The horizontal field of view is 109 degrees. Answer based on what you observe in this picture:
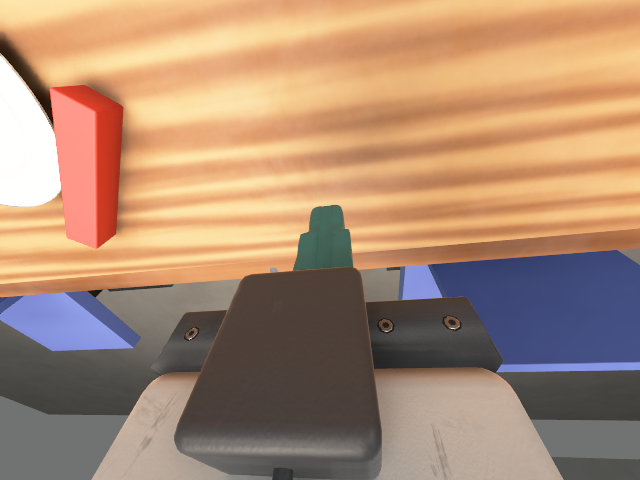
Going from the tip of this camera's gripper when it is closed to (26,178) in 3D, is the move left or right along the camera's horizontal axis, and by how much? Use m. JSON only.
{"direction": "left", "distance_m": 0.277}

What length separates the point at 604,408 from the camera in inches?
100.40

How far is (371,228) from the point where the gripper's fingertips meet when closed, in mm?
94

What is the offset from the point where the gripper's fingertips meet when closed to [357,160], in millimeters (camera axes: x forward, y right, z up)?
(39, 26, 57)

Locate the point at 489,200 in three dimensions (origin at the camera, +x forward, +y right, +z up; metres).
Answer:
(0.213, 0.158, 0.037)

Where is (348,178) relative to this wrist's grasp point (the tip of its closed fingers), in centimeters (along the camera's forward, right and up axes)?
(4.9, 2.0, 4.4)

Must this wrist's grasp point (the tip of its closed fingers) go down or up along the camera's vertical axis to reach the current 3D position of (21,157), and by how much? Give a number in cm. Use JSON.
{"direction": "up", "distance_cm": 6.2}

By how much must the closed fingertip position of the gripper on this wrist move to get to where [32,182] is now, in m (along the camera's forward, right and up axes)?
(0.055, -0.274, 0.042)

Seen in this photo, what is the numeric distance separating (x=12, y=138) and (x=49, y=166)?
0.033 meters

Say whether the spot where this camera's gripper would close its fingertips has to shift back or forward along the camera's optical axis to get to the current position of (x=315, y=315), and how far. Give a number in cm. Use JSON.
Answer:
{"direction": "back", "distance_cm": 11.1}

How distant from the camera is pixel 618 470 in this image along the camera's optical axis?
3635 millimetres

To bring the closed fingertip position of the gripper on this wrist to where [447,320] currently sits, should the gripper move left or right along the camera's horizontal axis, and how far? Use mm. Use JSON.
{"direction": "right", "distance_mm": 29}

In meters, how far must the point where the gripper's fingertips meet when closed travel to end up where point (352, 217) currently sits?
0.079

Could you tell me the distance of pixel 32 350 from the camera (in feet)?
7.881

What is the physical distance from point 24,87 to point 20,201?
4.93 inches

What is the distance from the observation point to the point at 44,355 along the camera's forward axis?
96.92 inches

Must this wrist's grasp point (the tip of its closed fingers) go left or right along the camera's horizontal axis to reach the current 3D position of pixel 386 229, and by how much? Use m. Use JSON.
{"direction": "right", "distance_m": 0.063}

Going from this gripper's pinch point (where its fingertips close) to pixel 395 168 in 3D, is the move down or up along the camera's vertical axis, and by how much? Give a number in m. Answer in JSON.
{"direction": "up", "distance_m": 0.051}

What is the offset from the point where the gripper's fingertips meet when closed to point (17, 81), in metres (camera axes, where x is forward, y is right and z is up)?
(0.006, -0.223, 0.102)
